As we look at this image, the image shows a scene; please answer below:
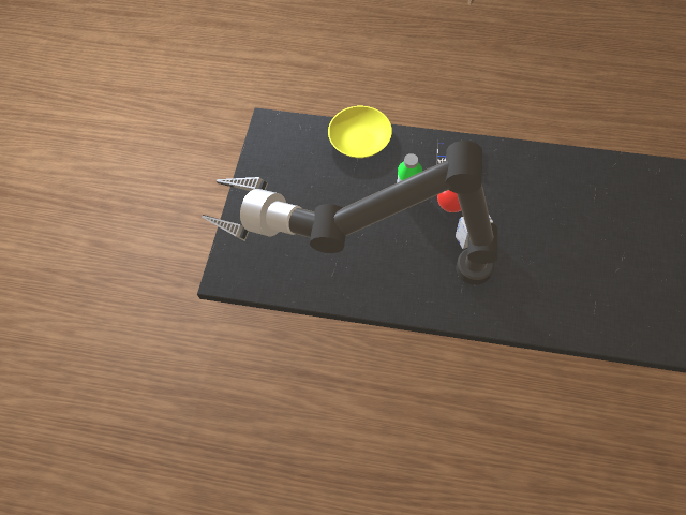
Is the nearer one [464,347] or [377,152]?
[377,152]

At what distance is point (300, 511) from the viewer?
1797 mm

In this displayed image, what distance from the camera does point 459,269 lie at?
1.312 metres

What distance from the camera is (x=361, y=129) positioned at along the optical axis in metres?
1.522

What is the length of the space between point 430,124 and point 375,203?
1478 millimetres

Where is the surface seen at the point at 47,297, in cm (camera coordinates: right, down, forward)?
(-102.5, 13.9, 214.5)

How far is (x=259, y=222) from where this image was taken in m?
1.094

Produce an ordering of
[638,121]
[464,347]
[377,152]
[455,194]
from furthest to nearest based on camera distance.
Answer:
1. [638,121]
2. [464,347]
3. [377,152]
4. [455,194]

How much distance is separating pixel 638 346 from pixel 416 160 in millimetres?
603

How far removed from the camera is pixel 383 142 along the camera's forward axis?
148.6 cm

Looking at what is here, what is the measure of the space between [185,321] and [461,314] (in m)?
1.114

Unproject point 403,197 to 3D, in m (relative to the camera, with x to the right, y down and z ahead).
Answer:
(0.101, -0.099, 1.010)

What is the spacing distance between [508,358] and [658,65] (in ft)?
4.760

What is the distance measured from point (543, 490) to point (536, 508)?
0.055 metres

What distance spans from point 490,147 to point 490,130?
3.111ft

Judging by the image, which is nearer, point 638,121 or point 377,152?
point 377,152

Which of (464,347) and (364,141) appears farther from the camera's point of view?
(464,347)

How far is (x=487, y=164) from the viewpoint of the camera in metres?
1.464

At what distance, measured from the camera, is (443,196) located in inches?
53.76

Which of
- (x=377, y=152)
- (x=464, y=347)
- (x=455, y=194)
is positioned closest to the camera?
(x=455, y=194)

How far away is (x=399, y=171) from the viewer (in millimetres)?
1352

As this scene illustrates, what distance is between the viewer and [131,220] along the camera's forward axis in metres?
2.269

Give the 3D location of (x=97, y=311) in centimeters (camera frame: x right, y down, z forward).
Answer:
(-84.2, 18.5, 211.2)
